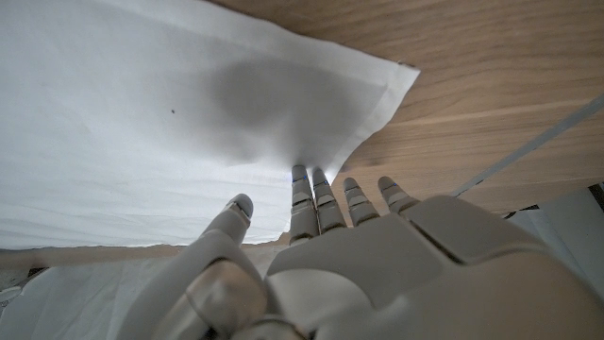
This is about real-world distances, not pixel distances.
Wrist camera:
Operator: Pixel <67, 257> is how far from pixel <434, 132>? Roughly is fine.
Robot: I'd say 84 centimetres.
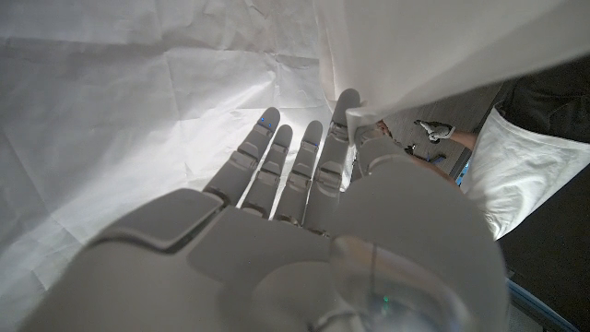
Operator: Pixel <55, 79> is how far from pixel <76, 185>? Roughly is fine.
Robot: I'd say 17 centimetres.
